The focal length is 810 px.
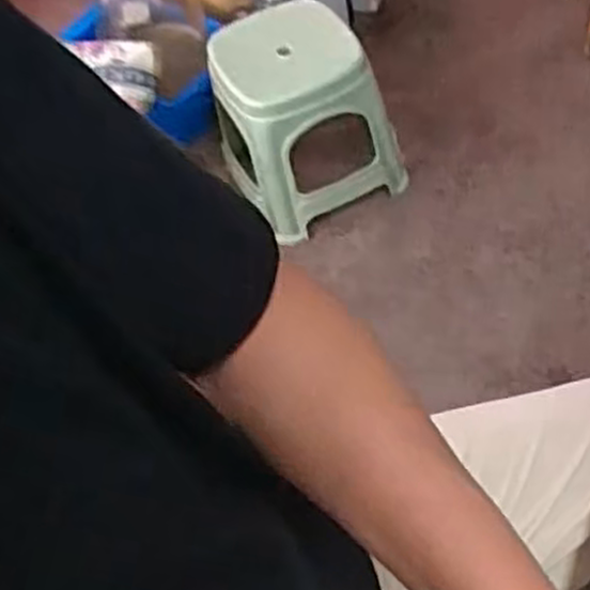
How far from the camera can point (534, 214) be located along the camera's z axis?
4.755ft

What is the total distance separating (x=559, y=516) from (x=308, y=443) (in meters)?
0.309

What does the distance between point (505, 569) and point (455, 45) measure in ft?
5.531

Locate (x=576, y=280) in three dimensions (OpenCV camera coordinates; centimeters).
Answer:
(49.9, -2.8, 140.2)

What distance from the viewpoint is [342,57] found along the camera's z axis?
1.441 meters

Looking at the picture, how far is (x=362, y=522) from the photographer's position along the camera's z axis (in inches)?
14.91

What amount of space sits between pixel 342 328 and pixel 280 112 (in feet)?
3.652

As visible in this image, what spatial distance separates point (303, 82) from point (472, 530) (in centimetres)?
121.0

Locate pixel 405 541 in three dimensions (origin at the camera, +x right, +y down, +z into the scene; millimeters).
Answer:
(49, 110, 351)

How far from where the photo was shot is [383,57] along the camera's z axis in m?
1.902

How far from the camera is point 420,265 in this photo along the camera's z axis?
5.044ft

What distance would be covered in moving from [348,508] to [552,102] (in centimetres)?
157.1

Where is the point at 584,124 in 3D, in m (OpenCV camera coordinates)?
(0.618, -0.364, 1.722)

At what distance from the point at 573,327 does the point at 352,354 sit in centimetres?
109.6

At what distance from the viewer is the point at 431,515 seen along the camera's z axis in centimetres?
34.1

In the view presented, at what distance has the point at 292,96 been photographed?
1449 mm

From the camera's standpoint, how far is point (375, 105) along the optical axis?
1464 millimetres

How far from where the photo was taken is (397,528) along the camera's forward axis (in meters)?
0.354
